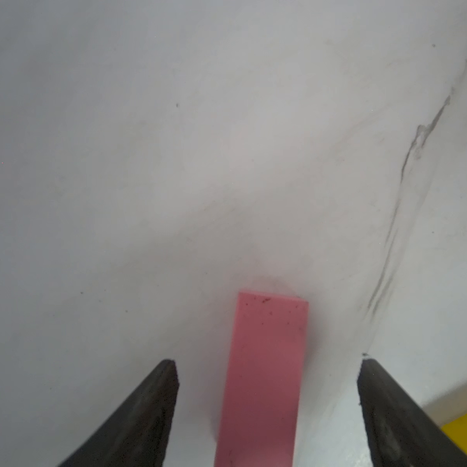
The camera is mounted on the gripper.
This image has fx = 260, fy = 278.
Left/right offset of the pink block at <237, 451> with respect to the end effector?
left by 0.5in

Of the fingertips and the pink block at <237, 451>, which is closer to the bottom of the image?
the pink block at <237, 451>

